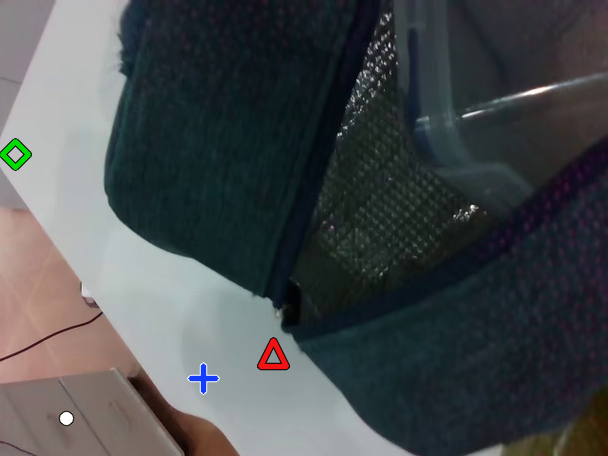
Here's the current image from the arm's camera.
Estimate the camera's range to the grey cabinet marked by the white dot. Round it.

Approx. 134cm

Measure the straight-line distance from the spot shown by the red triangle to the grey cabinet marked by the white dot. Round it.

Approx. 114cm

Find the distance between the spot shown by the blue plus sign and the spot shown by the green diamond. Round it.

Approx. 37cm

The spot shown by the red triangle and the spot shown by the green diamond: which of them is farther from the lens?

The spot shown by the green diamond

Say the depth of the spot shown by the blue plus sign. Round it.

Approx. 43cm

